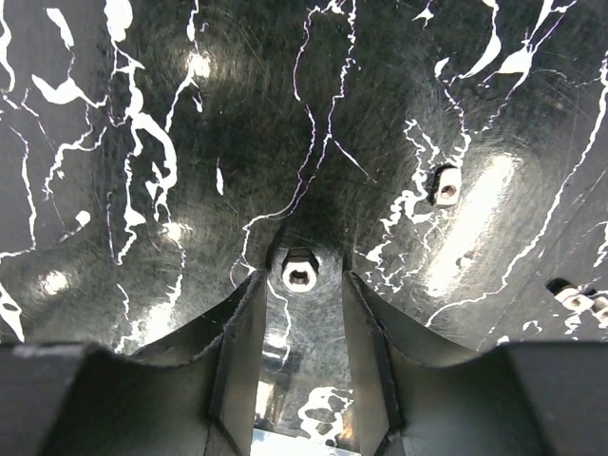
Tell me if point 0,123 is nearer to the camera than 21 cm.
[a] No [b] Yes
b

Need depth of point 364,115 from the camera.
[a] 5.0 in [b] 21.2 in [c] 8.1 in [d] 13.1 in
a

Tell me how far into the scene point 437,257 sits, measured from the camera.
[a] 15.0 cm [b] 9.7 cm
a

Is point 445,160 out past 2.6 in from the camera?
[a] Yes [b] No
a

